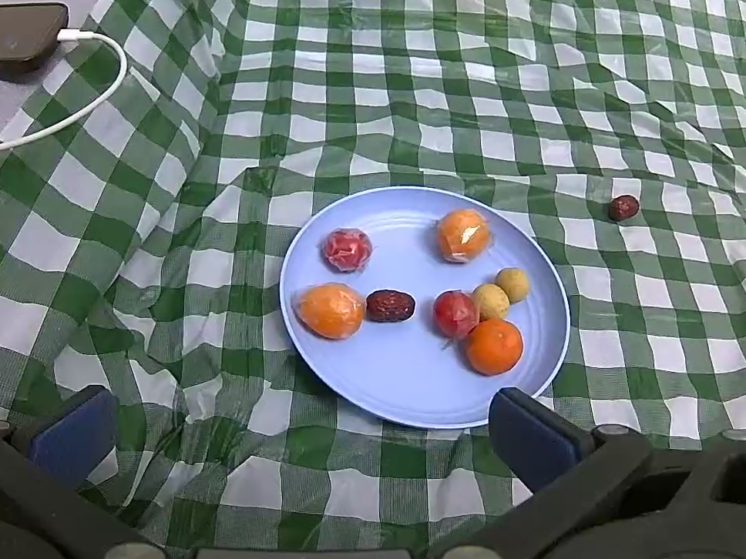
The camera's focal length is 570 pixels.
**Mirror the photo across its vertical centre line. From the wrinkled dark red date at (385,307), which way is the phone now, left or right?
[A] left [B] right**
[B]

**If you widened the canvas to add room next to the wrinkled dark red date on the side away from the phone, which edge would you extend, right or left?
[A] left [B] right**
[B]

